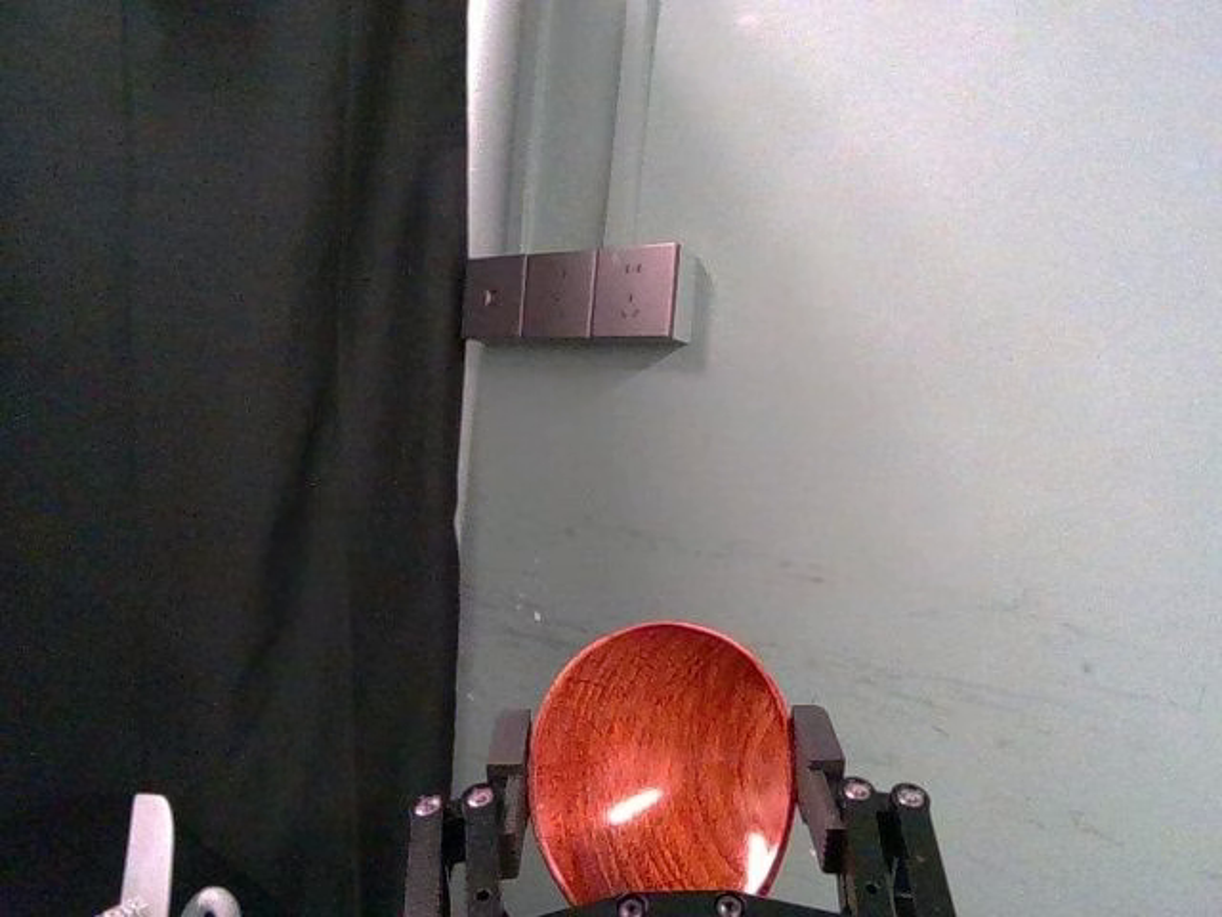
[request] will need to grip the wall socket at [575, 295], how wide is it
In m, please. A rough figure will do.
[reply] 0.08 metres
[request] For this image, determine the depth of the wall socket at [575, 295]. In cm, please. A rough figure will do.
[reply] 74 centimetres
